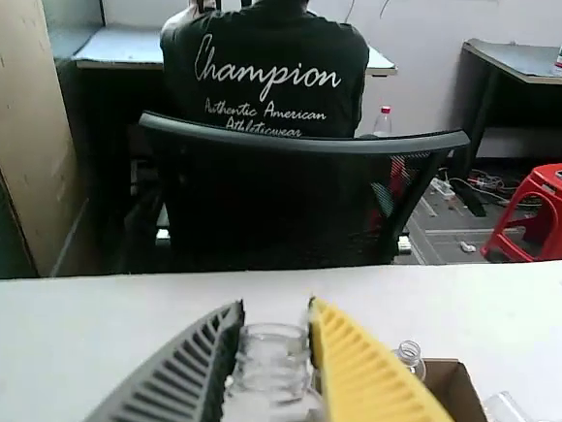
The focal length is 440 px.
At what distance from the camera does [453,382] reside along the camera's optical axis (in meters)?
0.448

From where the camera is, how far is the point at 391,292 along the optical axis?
23.50 inches

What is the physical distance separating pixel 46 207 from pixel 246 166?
2.791 feet

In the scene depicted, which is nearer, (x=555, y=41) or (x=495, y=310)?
(x=495, y=310)

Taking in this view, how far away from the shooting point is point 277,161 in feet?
2.025

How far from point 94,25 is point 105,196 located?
26.33 inches

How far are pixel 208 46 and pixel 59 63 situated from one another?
0.775m

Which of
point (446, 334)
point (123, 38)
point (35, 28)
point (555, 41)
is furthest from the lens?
point (555, 41)

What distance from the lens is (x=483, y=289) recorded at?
61.2 cm

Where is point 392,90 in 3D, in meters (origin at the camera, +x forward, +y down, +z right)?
(2.182, -0.598, 0.558)

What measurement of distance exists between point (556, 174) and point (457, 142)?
1.290 metres

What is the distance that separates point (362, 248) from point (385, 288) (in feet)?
0.854

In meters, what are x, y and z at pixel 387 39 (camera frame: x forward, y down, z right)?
(2.057, -0.802, 0.497)

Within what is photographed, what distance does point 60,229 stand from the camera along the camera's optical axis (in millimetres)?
1320

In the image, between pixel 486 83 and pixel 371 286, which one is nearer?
pixel 371 286

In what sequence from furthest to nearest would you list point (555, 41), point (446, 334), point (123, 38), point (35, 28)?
1. point (555, 41)
2. point (123, 38)
3. point (35, 28)
4. point (446, 334)

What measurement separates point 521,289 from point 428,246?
4.181ft

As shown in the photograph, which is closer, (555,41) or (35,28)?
(35,28)

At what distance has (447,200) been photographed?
7.146ft

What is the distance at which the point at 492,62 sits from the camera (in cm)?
193.3

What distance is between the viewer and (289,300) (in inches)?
22.63

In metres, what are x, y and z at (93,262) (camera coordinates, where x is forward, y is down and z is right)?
(1.583, 0.185, -0.674)

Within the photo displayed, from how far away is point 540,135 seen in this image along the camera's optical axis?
7.837ft
